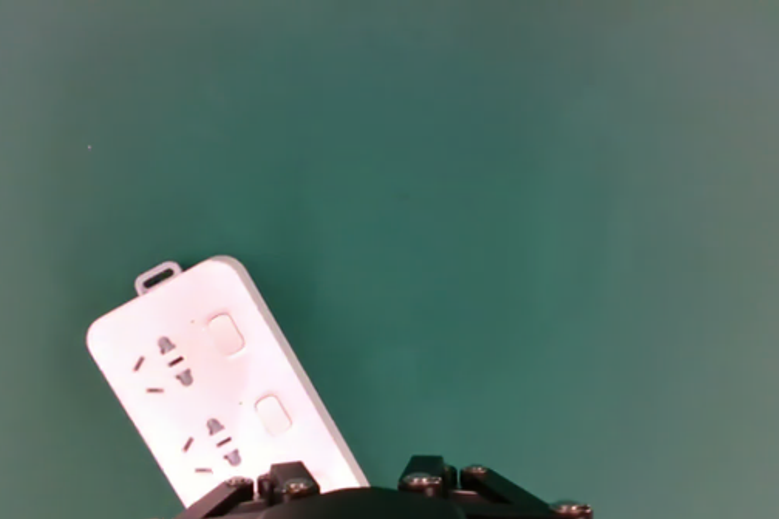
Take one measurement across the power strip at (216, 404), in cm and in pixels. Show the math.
Real size ~ 7.6 cm
Edge pixels: (146, 445), (295, 360)
Size in the image = sqrt((295 - 146)**2 + (445 - 360)**2) = 172 px
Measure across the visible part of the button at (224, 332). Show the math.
Real size ~ 1.8 cm
Edge pixels: (215, 316), (236, 352)
Size in the image = sqrt((236 - 215)**2 + (352 - 316)**2) = 42 px
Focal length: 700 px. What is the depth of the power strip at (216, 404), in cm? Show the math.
Depth = focal length * real size / size in the image = 700 * 7.6 / 172 = 30.9 cm
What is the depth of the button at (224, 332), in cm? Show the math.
Depth = focal length * real size / size in the image = 700 * 1.8 / 42 = 30.0 cm
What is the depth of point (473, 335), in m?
0.340
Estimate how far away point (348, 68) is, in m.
0.322
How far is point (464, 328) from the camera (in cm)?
34.0
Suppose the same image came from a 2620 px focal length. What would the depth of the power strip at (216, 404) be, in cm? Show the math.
Depth = focal length * real size / size in the image = 2620 * 7.6 / 172 = 115.8 cm
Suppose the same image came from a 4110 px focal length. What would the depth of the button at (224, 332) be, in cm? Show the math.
Depth = focal length * real size / size in the image = 4110 * 1.8 / 42 = 176.1 cm
